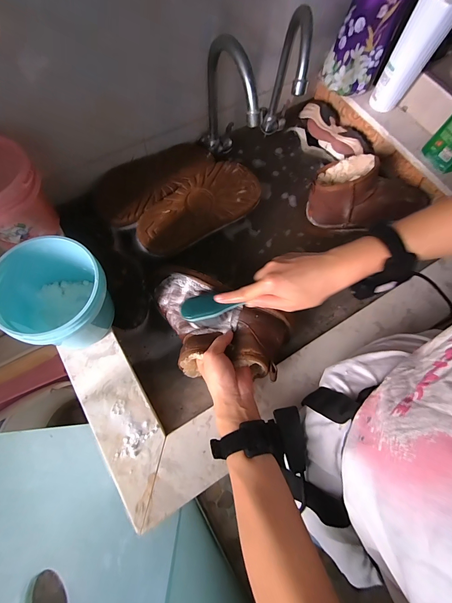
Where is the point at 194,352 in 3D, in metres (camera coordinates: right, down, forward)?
(-0.045, 0.069, 0.400)

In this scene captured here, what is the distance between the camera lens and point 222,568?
64.1 cm

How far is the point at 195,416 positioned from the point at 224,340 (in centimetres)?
11.5

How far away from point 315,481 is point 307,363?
0.148 meters

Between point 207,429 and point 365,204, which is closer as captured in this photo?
point 207,429

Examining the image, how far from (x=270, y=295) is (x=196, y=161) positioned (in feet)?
1.332

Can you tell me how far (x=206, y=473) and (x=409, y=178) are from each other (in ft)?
2.329

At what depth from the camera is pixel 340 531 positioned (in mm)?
306

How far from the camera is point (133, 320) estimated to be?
0.483 m

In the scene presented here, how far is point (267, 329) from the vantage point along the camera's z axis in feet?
1.357

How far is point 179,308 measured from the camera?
1.480 feet

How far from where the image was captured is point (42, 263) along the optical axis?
1.197ft

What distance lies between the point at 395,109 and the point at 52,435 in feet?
2.932

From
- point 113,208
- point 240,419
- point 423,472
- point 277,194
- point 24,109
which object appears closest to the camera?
point 423,472

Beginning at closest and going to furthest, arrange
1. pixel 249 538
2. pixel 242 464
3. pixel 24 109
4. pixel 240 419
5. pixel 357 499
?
1. pixel 357 499
2. pixel 249 538
3. pixel 242 464
4. pixel 240 419
5. pixel 24 109

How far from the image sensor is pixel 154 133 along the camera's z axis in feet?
1.869

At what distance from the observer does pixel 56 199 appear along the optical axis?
1.717ft

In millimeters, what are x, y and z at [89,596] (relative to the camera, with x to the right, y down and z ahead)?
(-130, 279, 271)

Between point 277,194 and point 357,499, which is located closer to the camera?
point 357,499

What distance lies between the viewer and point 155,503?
1.135 feet

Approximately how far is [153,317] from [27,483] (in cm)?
28.6

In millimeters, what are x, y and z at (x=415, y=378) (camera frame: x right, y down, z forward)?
(147, 60, 239)

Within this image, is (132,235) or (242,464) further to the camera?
(132,235)
